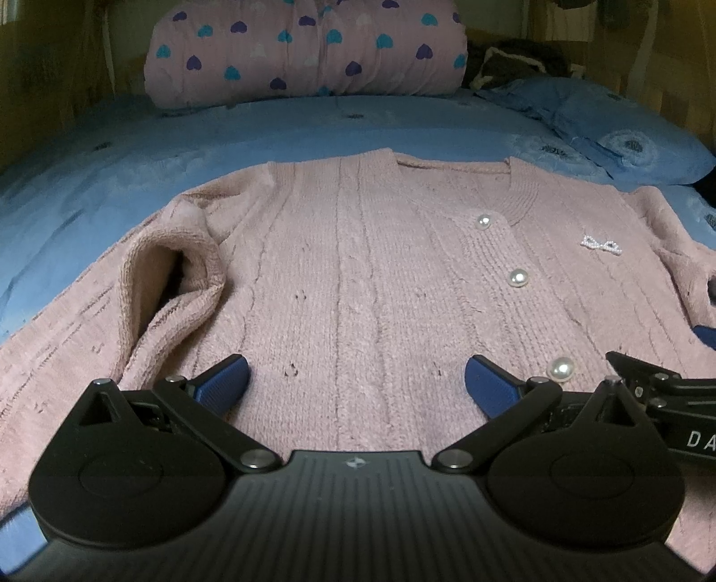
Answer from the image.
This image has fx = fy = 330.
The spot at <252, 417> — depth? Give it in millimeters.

Around 123 millimeters

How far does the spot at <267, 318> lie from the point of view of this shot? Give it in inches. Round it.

Around 7 inches

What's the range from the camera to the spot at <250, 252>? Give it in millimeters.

Around 216 millimeters

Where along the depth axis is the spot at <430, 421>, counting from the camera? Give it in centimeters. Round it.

Around 12 centimeters

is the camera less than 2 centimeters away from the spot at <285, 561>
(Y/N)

N

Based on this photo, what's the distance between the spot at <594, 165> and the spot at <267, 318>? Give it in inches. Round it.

Around 20 inches

